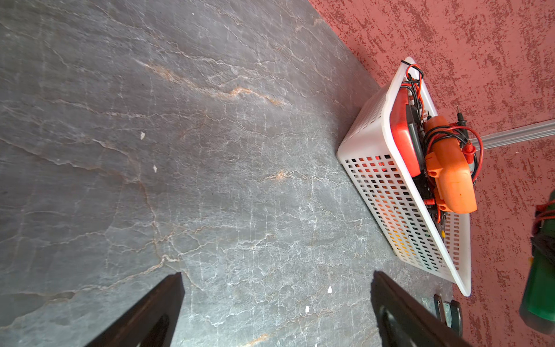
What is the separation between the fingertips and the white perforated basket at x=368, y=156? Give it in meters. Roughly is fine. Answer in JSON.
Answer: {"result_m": 0.24}
